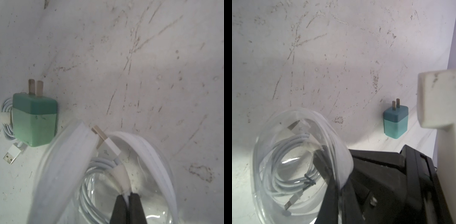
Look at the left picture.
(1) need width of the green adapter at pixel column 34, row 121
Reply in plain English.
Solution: Approximately 48 millimetres.
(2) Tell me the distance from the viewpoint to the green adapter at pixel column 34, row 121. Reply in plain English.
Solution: The camera is 135 millimetres from the green adapter at pixel column 34, row 121.
